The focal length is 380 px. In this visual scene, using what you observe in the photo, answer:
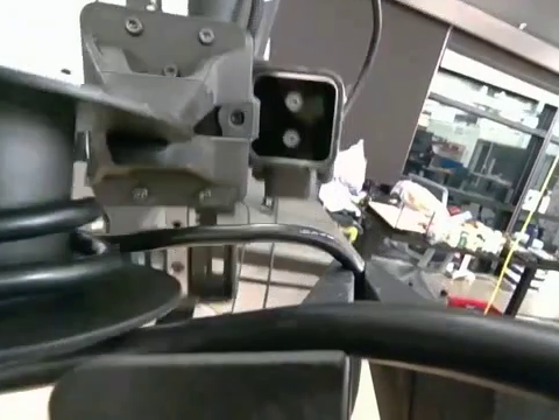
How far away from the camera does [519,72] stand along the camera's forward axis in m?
3.322

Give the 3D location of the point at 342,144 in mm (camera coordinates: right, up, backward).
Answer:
(573, 588, -3320)

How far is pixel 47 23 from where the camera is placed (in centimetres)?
239.5

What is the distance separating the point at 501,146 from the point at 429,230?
2249 mm

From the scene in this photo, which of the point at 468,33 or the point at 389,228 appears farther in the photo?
the point at 468,33

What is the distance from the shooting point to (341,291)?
0.081m

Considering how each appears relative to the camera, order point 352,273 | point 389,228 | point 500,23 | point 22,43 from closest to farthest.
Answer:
point 352,273 < point 389,228 < point 22,43 < point 500,23

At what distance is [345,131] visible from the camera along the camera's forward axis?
3283 mm

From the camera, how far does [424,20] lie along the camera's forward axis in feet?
9.924

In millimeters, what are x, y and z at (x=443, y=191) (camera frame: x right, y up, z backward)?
(1221, 135, -2680)

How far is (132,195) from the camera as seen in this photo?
0.528ft

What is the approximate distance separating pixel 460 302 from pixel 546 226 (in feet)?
6.472

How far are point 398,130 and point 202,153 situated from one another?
11.274ft

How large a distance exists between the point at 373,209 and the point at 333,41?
5.050ft

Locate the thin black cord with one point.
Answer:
(291, 238)

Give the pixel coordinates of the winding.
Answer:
(23,222)

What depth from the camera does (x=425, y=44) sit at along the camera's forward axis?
3.093m

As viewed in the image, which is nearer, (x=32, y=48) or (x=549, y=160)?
(x=32, y=48)

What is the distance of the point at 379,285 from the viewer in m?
0.085
